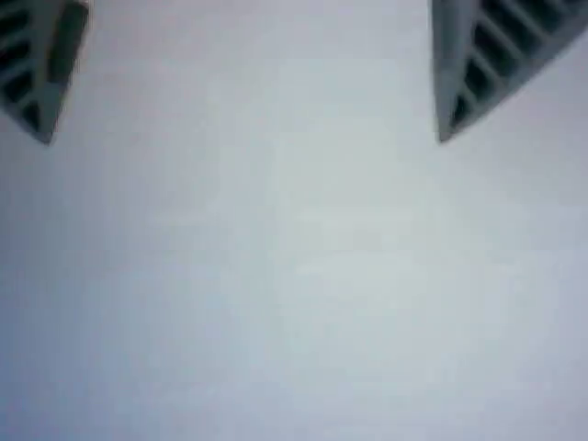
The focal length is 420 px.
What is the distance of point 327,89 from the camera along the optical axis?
1.097 ft

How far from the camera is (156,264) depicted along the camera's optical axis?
27.7cm

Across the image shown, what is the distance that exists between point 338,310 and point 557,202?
0.180 metres

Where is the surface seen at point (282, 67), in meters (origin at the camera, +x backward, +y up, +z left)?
(-0.340, 0.120, 0.001)

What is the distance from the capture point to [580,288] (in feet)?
0.921

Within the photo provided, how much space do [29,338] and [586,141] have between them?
0.417m

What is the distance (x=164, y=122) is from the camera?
316mm

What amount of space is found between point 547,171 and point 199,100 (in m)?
0.268

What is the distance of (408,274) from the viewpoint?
281 mm

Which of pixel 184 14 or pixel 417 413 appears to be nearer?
pixel 417 413

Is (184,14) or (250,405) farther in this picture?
(184,14)

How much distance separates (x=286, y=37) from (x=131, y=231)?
7.95 inches

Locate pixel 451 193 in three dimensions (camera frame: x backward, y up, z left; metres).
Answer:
(-0.304, 0.016, -0.122)

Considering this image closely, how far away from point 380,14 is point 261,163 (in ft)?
0.583

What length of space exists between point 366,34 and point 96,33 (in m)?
0.222

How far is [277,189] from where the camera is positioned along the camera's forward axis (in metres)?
0.302

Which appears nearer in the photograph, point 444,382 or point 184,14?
point 444,382

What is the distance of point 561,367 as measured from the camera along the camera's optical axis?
0.857ft

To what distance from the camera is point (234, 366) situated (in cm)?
25.5

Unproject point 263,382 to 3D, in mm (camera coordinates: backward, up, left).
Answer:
(-252, -101, 13)

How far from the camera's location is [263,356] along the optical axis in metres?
0.258
